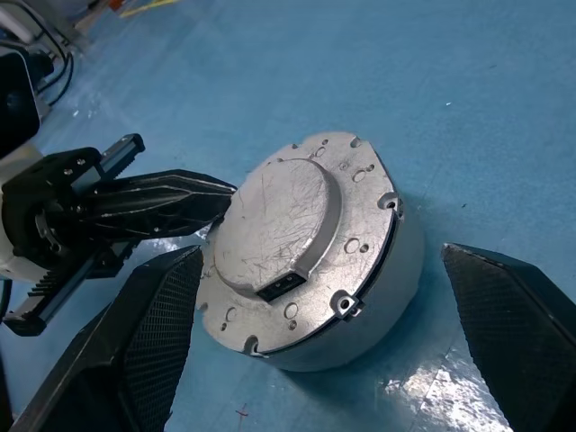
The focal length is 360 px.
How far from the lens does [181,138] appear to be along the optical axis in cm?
31.8

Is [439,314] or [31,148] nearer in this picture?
[439,314]

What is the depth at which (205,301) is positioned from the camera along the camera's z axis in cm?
14.2

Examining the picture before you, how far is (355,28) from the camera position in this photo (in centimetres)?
27.1

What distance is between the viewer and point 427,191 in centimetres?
16.5

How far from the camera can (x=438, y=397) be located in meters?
0.12

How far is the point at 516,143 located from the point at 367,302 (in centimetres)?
10.5

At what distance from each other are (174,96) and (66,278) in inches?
10.54

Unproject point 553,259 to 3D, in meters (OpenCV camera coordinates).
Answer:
(0.094, 0.015, 0.124)

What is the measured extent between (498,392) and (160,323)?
2.81 inches

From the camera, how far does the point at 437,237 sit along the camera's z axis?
15.0cm

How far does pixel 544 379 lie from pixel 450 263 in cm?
3.7

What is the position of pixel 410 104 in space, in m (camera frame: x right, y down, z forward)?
(0.072, -0.064, 0.203)

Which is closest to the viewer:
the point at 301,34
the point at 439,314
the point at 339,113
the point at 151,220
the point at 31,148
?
the point at 439,314

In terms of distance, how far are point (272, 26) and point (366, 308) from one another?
0.32 m

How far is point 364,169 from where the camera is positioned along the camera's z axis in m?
0.13

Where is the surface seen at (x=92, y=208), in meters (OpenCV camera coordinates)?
(-0.091, -0.004, 0.168)

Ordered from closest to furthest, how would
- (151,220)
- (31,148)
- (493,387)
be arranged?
(493,387) < (151,220) < (31,148)

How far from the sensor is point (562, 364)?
2.36 inches

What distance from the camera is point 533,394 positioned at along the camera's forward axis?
6.5 cm

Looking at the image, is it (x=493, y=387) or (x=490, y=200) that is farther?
(x=490, y=200)

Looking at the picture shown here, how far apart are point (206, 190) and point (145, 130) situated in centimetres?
25.1

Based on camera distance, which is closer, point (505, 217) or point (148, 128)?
point (505, 217)
